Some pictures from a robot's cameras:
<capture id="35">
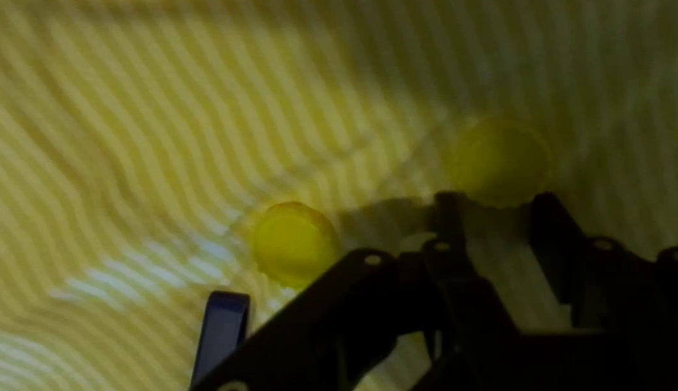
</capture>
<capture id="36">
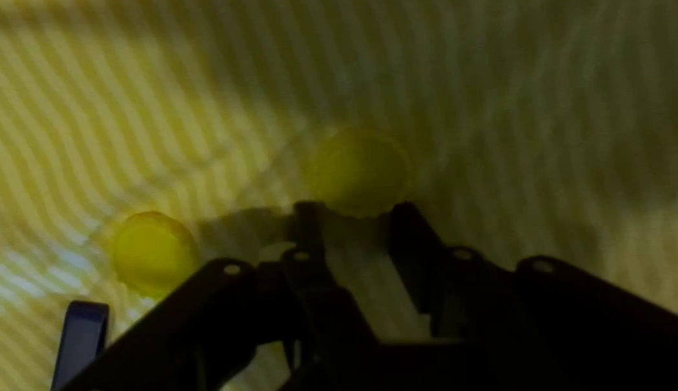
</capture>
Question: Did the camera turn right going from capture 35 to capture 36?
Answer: yes

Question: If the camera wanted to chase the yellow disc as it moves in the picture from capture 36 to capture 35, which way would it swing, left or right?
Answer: right

